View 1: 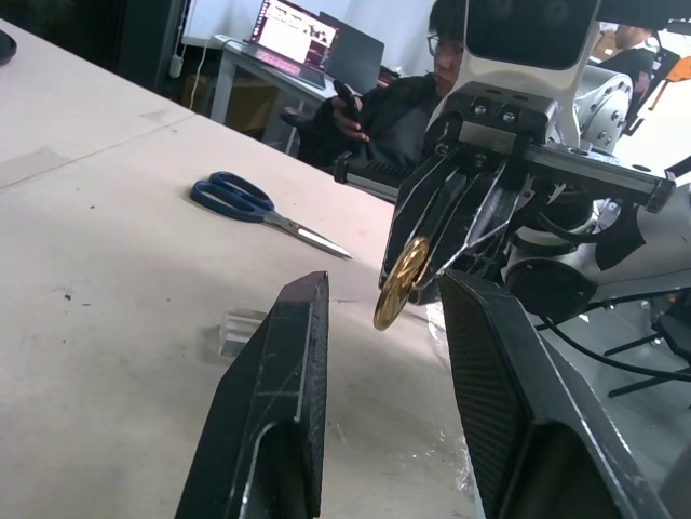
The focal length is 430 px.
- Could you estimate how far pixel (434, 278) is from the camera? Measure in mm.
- About 99 mm.
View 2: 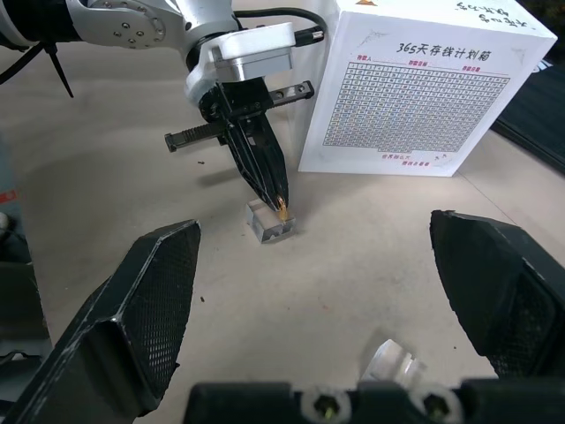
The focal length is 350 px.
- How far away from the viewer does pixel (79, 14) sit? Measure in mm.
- About 263 mm.
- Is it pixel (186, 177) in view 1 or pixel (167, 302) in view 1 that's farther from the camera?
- Pixel (186, 177) in view 1.
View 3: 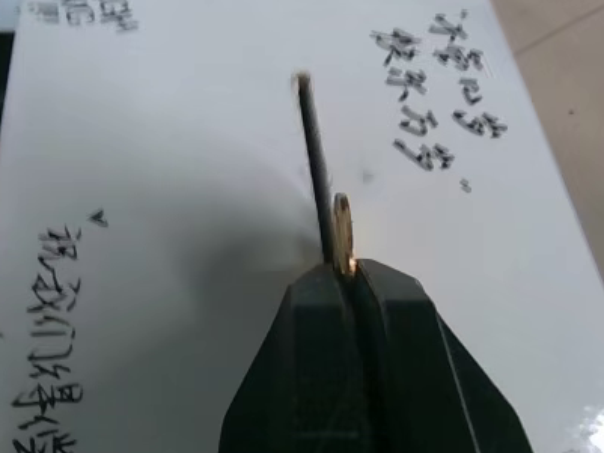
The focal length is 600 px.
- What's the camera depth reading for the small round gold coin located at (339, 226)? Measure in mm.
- About 113 mm.
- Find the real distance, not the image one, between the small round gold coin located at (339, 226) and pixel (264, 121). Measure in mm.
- About 31 mm.
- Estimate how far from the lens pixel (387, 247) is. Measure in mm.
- About 120 mm.
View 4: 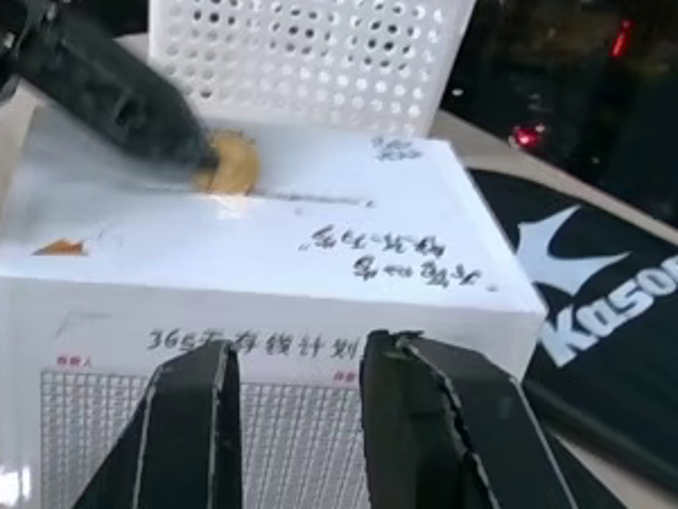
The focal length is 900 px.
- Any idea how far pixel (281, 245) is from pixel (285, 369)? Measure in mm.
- About 39 mm.
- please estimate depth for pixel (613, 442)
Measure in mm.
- About 427 mm.
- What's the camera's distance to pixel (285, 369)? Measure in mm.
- About 275 mm.
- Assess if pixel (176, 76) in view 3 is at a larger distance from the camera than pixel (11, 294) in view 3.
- Yes.
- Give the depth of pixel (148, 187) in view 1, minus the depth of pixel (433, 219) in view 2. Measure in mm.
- 296 mm.
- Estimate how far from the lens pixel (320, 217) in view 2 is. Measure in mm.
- About 306 mm.
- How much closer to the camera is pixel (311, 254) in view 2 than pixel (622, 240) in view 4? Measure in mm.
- 302 mm.
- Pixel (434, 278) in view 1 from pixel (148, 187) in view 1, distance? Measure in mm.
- About 366 mm.
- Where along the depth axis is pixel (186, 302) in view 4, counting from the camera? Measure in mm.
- About 260 mm.
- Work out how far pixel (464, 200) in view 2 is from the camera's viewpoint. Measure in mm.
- About 351 mm.
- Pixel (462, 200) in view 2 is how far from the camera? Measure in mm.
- About 351 mm.
